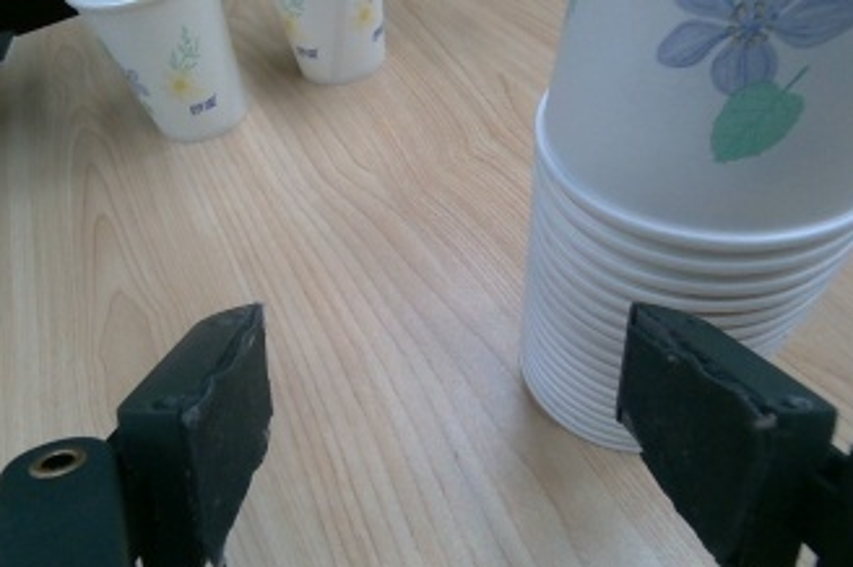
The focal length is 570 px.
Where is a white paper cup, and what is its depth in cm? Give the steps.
Pixel: (334, 27)
Edge pixels: (289, 41), (383, 41)
Size in pixels = 383 - 289 = 94 px
Physical size: about 5.3 cm
Distance = focal length * physical size / size in pixels = 570 * 5.3 / 94 = 32.1 cm
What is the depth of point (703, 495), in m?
0.077
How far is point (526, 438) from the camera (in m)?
0.186
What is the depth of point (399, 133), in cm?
29.4
